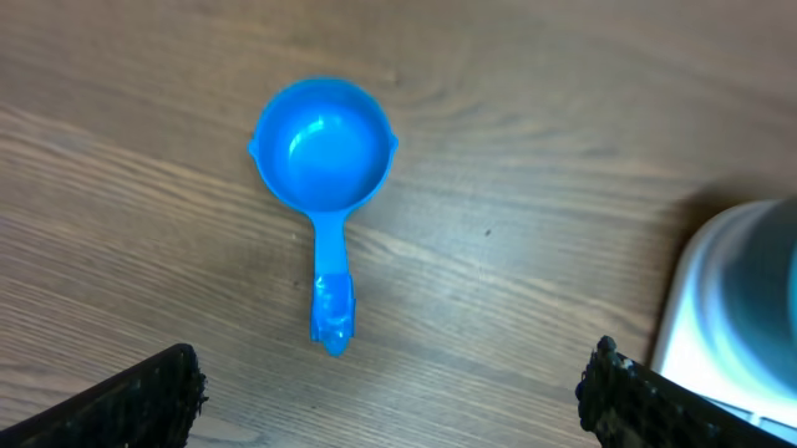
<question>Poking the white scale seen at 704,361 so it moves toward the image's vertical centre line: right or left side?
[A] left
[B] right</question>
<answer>B</answer>
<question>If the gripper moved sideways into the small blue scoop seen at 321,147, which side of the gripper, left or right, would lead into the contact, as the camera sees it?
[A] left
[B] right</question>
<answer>A</answer>
